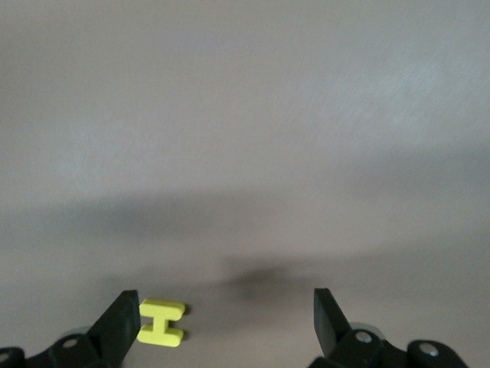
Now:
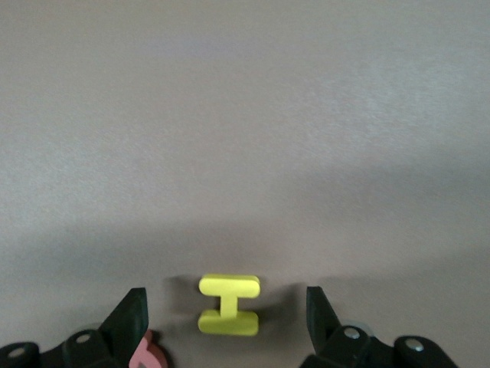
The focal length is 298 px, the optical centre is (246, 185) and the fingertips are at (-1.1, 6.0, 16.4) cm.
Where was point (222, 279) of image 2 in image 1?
[156, 305]
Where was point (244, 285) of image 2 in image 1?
[171, 311]
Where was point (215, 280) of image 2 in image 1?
[151, 305]
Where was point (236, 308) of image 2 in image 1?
[164, 327]
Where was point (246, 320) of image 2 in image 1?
[171, 335]
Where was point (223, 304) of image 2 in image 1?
[155, 323]
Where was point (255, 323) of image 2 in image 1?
[177, 338]
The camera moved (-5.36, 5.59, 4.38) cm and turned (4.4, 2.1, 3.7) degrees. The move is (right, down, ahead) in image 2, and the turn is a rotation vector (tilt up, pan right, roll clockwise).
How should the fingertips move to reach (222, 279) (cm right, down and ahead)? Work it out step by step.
In image 1: (156, 305)
Lens distortion: small
Corrected for the turn = (156, 305) rotated by (-4.4, -2.1, -3.7) degrees = (150, 340)
Shift in x = 150 − 222 = -72 px
Pixels from centre = 150 − 246 = -96 px
Depth = (focal length × move right − pixels from centre × move ahead) ÷ shift = (298 × (-5.36) − (-96) × 4.38) ÷ (-72) = (-1597.28 − (-420.48)) ÷ (-72) = -1176.8 ÷ (-72) = 16.3 cm
Right of the camera = (x − centre x) × depth ÷ focal length = (222 − 246) × 16.3 ÷ 298 = -1.3 cm
Down from the camera = (y − centre y) × depth ÷ focal length = (279 − 185) × 16.3 ÷ 298 = 5.1 cm
Offset = (right, down, depth) − fingertips = (-1.3, 5.1, 16.3) − (-1.1, 6.0, 16.4) = (-0.2, -0.9, -0.1) cm
Between the fingers? yes
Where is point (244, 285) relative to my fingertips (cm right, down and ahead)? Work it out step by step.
In image 1: (171, 311)
Lens distortion: small
Corrected for the turn = (171, 311) rotated by (-4.4, -2.1, -3.7) degrees = (166, 346)
Shift in x = 166 − 244 = -78 px
Pixels from centre = 166 − 246 = -80 px
Depth = (focal length × move right − pixels from centre × move ahead) ÷ shift = (298 × (-5.36) − (-80) × 4.38) ÷ (-78) = (-1597.28 − (-350.4)) ÷ (-78) = -1246.88 ÷ (-78) = 16.0 cm
Right of the camera = (x − centre x) × depth ÷ focal length = (244 − 246) × 16.0 ÷ 298 = -0.1 cm
Down from the camera = (y − centre y) × depth ÷ focal length = (285 − 185) × 16.0 ÷ 298 = 5.4 cm
Offset = (right, down, depth) − fingertips = (-0.1, 5.4, 16.0) − (-1.1, 6.0, 16.4) = (1.0, -0.6, -0.4) cm
Between the fingers? yes
